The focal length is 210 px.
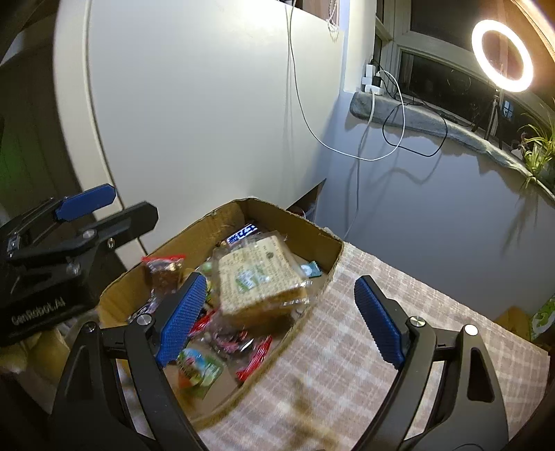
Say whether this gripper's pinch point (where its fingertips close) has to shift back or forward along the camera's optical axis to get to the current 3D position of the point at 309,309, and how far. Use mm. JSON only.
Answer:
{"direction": "forward", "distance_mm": 48}

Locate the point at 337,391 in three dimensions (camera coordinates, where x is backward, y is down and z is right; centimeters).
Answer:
(-16.0, 17.6, 6.0)

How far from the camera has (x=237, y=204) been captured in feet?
1.01

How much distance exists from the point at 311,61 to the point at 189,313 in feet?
1.68

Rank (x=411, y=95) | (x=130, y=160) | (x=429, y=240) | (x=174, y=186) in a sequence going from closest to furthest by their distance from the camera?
(x=130, y=160), (x=174, y=186), (x=429, y=240), (x=411, y=95)

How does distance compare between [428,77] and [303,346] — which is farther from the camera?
[428,77]

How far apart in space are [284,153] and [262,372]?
42.9 cm

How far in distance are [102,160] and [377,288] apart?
0.902 feet

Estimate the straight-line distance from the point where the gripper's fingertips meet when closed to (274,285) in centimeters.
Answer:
5.6

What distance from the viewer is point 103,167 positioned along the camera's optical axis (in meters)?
0.17

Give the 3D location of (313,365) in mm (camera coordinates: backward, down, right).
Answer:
(-186, 154, 37)

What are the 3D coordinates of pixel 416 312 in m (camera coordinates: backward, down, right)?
(-0.225, 0.126, 0.187)

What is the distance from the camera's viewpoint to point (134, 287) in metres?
0.20

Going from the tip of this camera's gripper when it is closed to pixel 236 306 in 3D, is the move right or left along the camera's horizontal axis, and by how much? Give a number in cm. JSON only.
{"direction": "left", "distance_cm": 3.8}

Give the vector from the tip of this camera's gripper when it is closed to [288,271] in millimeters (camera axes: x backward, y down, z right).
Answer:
(-64, 11, 8)

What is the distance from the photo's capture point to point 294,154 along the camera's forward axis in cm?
50.7

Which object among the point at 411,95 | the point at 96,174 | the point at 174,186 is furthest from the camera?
the point at 411,95

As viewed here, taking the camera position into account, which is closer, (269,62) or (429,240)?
(269,62)

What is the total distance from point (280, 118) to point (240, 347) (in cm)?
40.1

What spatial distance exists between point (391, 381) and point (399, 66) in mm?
1398

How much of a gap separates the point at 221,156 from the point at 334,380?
0.35 metres

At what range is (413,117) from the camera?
446 mm

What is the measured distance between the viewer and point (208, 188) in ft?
1.12

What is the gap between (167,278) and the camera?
20.5 centimetres

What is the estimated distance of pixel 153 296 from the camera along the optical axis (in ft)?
0.71

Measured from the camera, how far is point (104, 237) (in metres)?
0.08

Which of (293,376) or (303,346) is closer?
(293,376)
